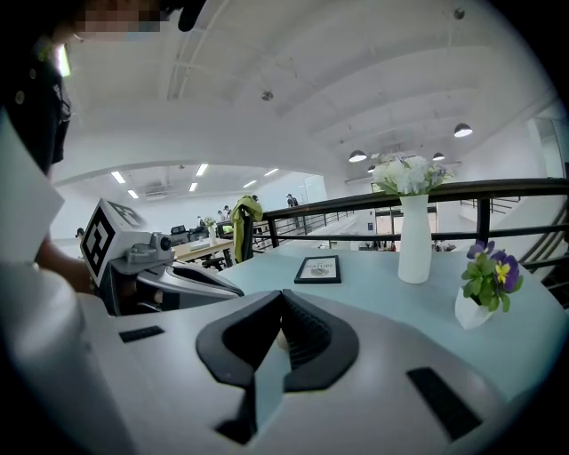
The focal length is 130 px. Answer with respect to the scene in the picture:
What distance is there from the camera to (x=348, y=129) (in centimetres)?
345.8

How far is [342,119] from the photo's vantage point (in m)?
3.086

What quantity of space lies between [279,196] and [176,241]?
406.9cm

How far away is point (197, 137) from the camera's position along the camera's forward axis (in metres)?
2.106

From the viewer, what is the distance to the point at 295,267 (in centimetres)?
56.1

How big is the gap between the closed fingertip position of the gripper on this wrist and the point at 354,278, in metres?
0.381

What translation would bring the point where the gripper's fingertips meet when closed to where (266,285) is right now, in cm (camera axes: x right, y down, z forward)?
(-5.7, 16.3, 34.1)

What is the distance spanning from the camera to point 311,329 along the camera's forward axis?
6.9 cm

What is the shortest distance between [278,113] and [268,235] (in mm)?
3424

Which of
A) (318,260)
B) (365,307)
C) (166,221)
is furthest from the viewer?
(166,221)

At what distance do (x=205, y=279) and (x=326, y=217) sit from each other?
17.279 feet

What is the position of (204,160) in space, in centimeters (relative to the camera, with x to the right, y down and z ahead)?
(-160.8, -130.0, 233.3)

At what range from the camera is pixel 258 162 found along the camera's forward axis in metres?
3.181

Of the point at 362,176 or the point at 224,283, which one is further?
the point at 362,176

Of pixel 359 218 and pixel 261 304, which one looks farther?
pixel 359 218

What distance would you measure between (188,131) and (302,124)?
9.836ft

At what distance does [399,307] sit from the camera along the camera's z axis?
218 millimetres

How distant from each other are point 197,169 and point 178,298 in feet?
16.363

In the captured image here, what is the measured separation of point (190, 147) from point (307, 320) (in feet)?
10.225

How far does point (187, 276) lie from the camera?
0.145 m

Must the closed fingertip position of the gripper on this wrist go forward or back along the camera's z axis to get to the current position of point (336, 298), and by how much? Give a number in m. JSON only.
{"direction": "forward", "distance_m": 0.212}

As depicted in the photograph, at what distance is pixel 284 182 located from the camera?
561.3cm

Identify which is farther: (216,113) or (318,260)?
(216,113)

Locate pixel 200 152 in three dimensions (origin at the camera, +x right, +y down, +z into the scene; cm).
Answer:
(-166.8, -143.6, 222.4)

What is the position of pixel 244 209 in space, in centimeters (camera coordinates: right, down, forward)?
(-34.3, -13.0, 110.7)

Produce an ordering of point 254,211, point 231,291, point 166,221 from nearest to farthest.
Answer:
point 231,291
point 254,211
point 166,221

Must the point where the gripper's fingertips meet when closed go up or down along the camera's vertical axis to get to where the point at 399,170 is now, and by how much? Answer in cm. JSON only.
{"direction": "up", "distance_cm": 17.9}
